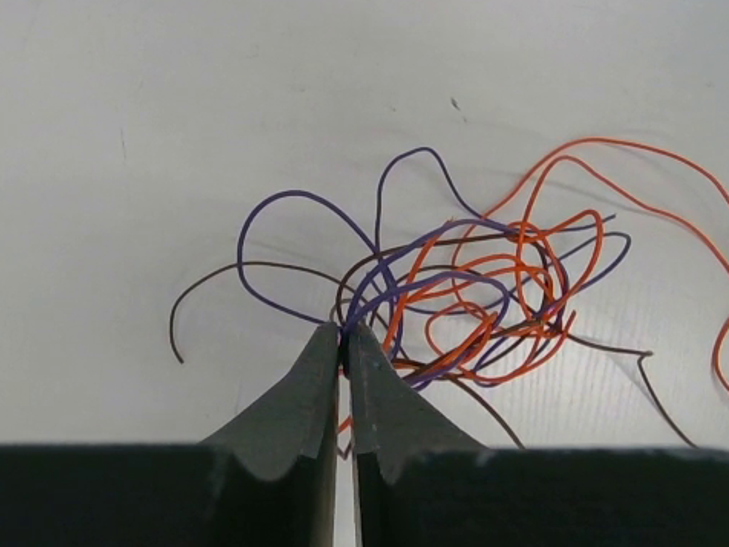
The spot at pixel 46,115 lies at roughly 339mm from the camera.
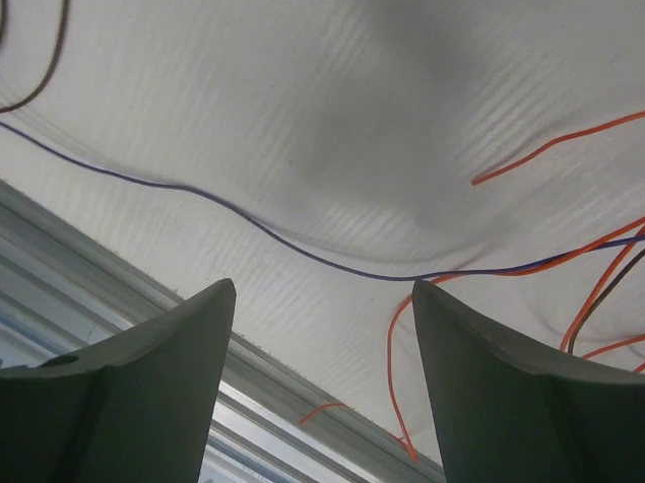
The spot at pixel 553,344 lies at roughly 198mm from the camera.
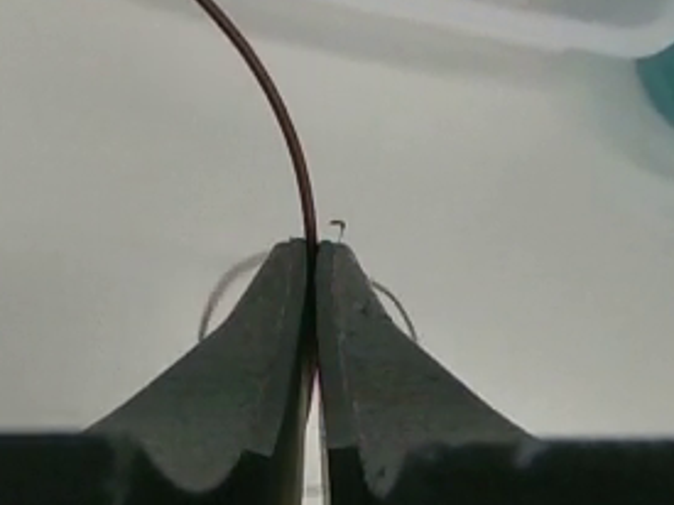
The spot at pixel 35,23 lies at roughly 497mm from the camera.
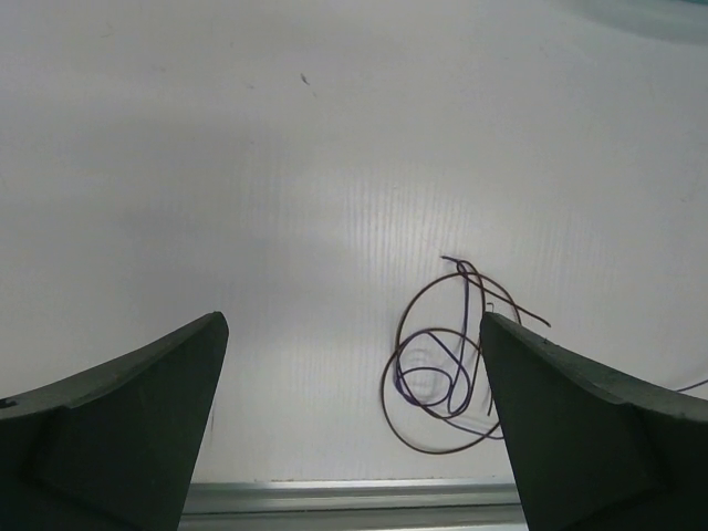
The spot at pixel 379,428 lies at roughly 312mm from the camera.
